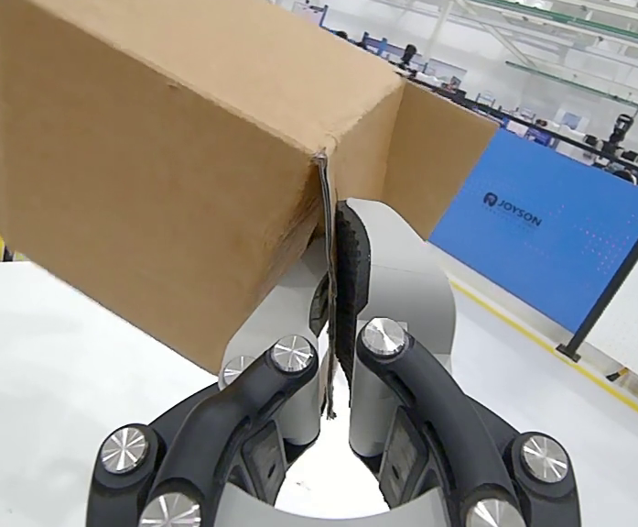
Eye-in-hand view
Please report the distance between the lens and the spot at pixel (x=145, y=316). In inches, please.
About 5.6 inches
I want to know how far the spot at pixel (x=447, y=35) is from the camera. In inches, please.
About 209.1 inches
Could you estimate how far the spot at pixel (x=492, y=361) is from the camera? In inches, please.
About 83.0 inches
